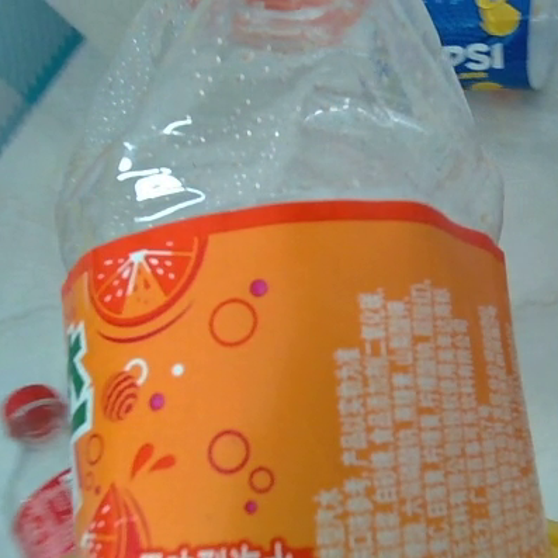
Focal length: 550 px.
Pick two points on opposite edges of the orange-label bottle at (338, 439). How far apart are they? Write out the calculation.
True span ≈ 4.6 cm
Edge pixels: (75, 454), (525, 430)
Span in the image = sqrt((525 - 75)^2 + (454 - 430)^2) = 451 px
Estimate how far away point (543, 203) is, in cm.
26.3
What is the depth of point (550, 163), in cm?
26.9
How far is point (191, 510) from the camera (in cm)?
4.4
